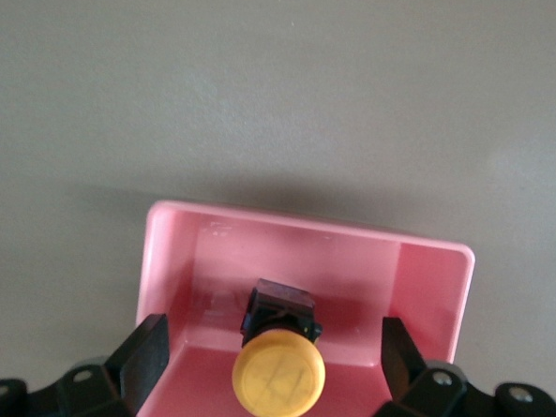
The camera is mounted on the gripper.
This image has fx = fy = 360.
Is the pink bin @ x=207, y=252 on the gripper's right or left side?
=> left
From the gripper's perspective, how far above or below its aim is the yellow button?
=> 1.0 centimeters down
What's the forward offset of the pink bin from the fingertips along the tool axis?
=> about 6.2 centimeters
Depth of the yellow button from the viewer?
=> about 14.9 centimeters
Find how much the pink bin is above or below the end effector axis, per the wrist camera.
=> 1.7 centimeters up
